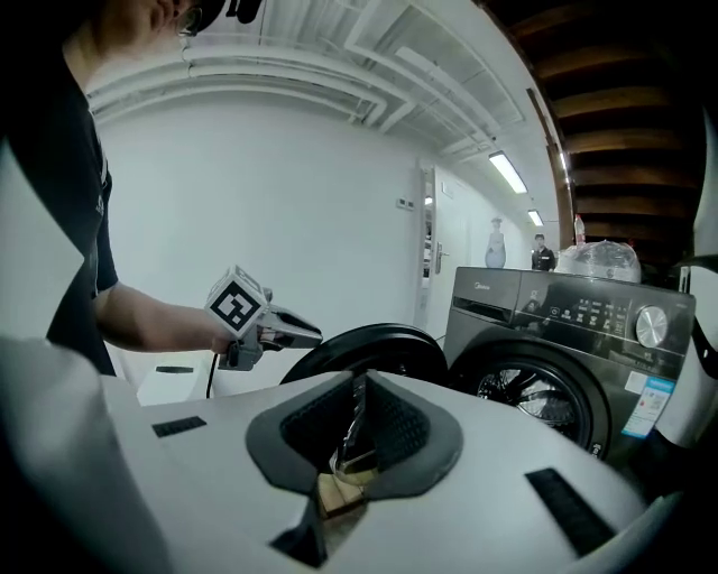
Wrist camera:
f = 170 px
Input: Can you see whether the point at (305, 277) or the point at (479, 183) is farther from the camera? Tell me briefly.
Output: Farther: the point at (479, 183)
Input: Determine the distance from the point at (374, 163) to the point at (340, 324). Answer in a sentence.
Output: That's roughly 1.51 metres.
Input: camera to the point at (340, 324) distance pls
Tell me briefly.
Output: Close to 1.45 metres.
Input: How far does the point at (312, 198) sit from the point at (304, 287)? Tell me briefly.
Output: Estimated: 0.70 metres.
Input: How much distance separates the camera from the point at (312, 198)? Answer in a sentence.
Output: The camera is 1.20 metres from the point at (312, 198).
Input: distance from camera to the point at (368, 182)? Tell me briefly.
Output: Depth: 1.36 metres.
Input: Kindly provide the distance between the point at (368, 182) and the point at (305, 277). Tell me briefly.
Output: Around 1.00 metres.
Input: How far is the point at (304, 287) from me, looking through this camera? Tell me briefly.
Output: Close to 1.28 metres.
